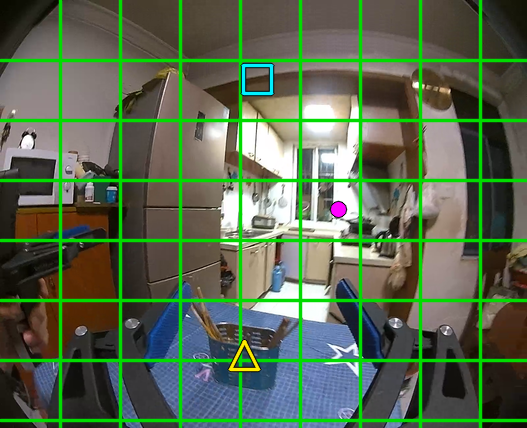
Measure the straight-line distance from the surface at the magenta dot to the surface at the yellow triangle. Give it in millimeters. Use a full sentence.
The actual distance between the surface at the magenta dot and the surface at the yellow triangle is close to 3230 mm.

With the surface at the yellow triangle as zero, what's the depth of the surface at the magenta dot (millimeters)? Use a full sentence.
The range offset of the surface at the magenta dot beyond the surface at the yellow triangle is 2915 mm.

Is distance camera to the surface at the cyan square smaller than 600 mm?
No

